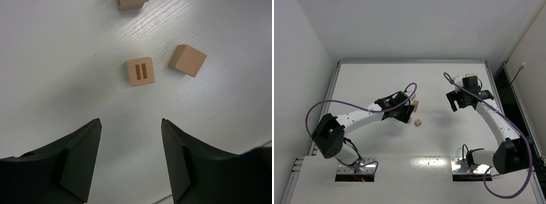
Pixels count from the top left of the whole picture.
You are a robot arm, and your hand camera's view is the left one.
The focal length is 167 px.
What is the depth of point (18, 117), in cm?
23.1
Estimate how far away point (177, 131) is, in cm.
10.8
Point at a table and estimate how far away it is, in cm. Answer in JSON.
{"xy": [51, 59], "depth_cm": 21.1}
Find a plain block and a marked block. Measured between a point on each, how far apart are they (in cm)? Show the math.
Plain block: pixel (187, 60), depth ≈ 19.5 cm
Marked block: pixel (140, 71), depth ≈ 19.5 cm
Gap in the image plane ≈ 5.7 cm
Depth gap = 19.5 - 19.5 = 0.0 cm
Straight-line distance = √(gap in the image plane² + depth gap²) = √(5.7² + 0.0²) = 5.7 cm
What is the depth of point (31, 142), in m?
0.244
